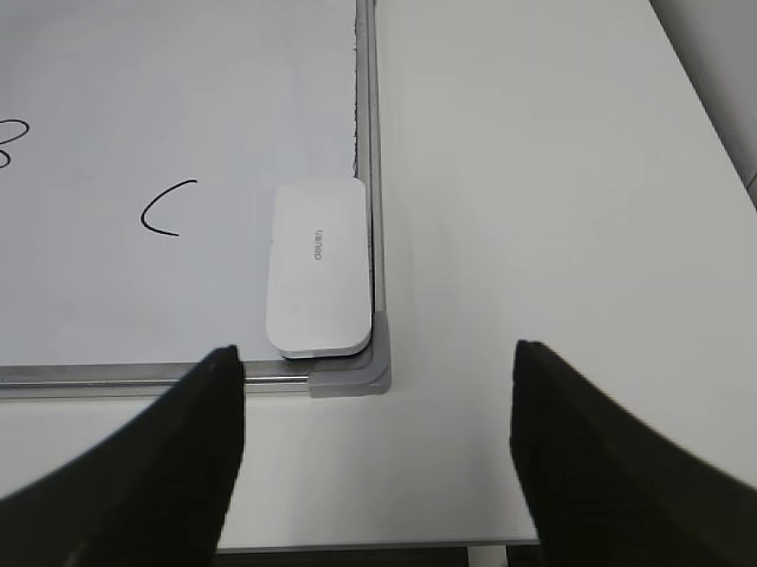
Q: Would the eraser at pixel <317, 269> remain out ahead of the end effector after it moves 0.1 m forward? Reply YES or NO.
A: YES
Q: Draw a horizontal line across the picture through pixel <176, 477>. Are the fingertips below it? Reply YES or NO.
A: NO
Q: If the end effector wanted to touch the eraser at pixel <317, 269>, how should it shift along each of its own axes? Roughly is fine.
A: Left 0.03 m / down 0.09 m / forward 0.25 m
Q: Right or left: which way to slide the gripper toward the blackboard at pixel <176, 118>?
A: Left
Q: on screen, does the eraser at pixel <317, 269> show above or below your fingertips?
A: Above
